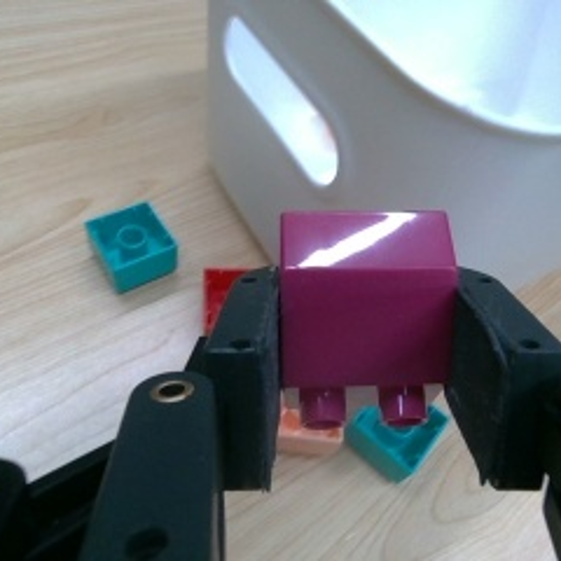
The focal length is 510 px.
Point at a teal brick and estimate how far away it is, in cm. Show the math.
Pixel: (132, 246)
Edges: (117, 211), (152, 282)
Size in pixels = √((152 - 117)² + (282 - 211)²) = 79 px
Actual size ≈ 3.8 cm
Depth = focal length × actual size / size in pixels = 510 × 3.8 / 79 = 24.5 cm
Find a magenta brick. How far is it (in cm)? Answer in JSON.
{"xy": [370, 295], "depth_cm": 9.2}
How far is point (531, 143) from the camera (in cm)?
12.9
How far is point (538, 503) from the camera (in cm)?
22.8
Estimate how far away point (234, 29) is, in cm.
20.1
